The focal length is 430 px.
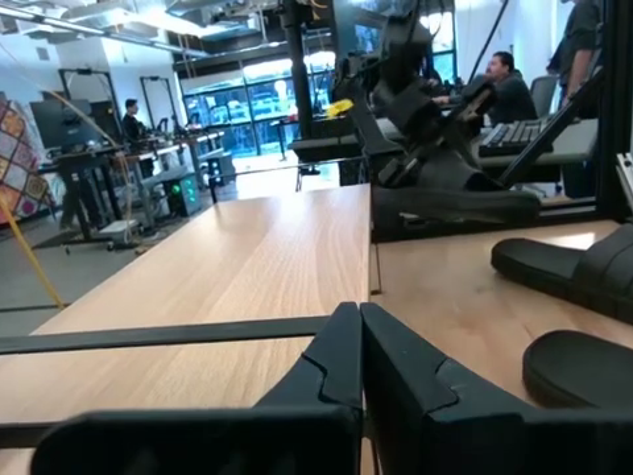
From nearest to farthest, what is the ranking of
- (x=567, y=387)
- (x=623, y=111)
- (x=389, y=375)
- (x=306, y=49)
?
(x=389, y=375), (x=567, y=387), (x=623, y=111), (x=306, y=49)

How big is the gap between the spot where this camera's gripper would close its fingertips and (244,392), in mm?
75

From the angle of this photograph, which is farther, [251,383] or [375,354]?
[251,383]

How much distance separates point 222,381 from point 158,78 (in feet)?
18.447

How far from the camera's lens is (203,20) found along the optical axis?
16.759ft

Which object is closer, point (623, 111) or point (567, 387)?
point (567, 387)

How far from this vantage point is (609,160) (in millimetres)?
667

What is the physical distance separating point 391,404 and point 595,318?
450 mm

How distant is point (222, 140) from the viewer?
502.1cm

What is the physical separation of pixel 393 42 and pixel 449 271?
31.3 cm

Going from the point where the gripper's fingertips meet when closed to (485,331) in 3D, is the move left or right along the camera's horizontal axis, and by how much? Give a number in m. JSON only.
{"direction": "right", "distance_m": 0.165}

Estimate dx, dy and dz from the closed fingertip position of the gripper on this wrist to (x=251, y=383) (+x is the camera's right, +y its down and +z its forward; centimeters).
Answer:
(-3.6, 3.7, 5.7)

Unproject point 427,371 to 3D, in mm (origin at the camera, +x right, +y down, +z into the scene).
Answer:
(18, 22, 69)

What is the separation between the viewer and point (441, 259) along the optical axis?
0.643 metres

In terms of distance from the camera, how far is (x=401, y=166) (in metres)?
0.574

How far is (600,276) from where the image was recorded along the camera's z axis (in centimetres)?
43.3

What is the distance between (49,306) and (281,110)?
308.6 centimetres

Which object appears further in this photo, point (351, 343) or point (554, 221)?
point (554, 221)

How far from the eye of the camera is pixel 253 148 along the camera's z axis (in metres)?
5.009

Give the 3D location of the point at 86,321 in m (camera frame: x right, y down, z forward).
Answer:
(-0.133, 0.048, 0.245)

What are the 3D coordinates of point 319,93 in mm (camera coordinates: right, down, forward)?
(10, -431, 1280)

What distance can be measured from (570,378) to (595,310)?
0.173 metres

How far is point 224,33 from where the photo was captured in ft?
16.631

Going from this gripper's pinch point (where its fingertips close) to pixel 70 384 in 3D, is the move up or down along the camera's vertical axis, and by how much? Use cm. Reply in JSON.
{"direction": "down", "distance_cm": 4.3}

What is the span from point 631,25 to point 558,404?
59.1cm

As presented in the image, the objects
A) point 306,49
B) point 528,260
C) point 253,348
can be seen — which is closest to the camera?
point 253,348

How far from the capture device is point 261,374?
0.172m
